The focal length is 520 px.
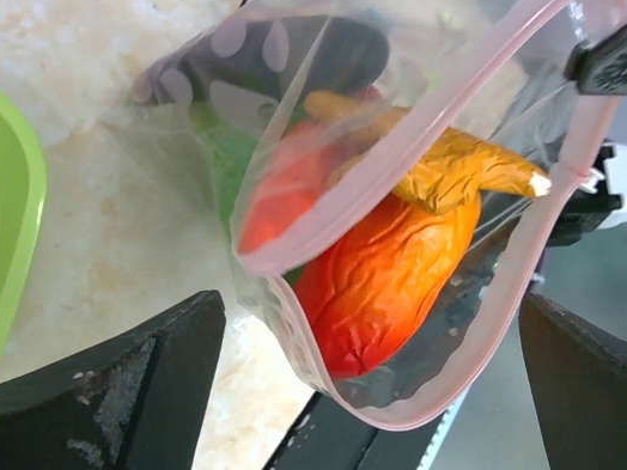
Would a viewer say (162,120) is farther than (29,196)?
Yes

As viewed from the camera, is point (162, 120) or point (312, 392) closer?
point (162, 120)

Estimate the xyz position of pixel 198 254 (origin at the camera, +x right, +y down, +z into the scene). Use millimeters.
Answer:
(-85, 14, 397)

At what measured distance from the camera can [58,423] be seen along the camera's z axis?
0.08 metres

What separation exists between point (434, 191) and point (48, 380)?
0.481 ft

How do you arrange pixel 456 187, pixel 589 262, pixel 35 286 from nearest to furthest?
1. pixel 456 187
2. pixel 35 286
3. pixel 589 262

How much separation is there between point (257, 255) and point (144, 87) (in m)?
0.26

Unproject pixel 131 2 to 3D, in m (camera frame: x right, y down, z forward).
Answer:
(-0.140, -0.179, 0.415)

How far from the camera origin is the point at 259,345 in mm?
405

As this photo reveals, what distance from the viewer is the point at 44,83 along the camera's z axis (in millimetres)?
371

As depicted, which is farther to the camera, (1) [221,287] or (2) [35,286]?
(1) [221,287]

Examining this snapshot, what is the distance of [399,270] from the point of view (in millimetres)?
199

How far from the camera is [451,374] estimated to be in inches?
8.38

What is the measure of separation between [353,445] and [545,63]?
1.111 feet

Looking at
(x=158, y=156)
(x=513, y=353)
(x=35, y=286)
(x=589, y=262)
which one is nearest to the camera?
(x=35, y=286)

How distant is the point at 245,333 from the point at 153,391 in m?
0.30

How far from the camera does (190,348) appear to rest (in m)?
0.13

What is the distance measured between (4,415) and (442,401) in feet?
0.56

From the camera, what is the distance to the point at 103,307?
0.36 meters

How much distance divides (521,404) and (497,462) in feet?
0.22

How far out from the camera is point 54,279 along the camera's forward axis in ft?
1.14

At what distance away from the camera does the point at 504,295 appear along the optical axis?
0.22 meters

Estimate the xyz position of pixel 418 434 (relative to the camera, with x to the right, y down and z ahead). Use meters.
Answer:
(0.093, 0.178, 0.450)
